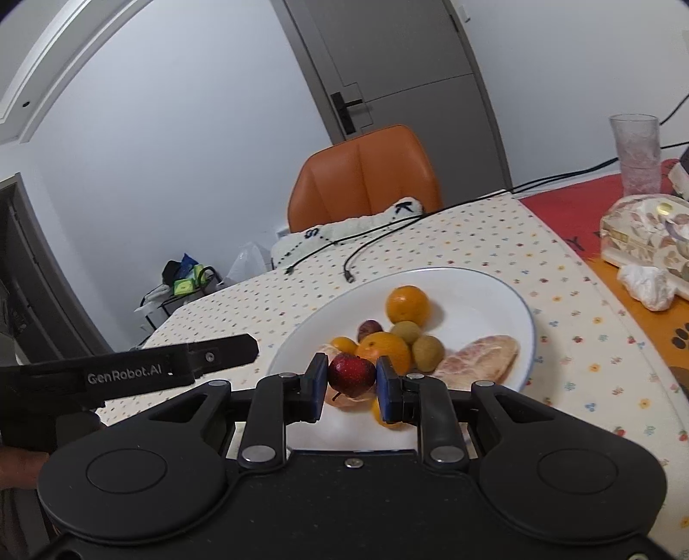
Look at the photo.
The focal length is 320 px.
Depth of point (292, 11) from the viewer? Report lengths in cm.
122 centimetres
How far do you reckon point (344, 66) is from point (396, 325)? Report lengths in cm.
161 centimetres
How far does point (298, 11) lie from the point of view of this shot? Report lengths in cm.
122 centimetres
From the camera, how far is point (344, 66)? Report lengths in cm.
138 centimetres
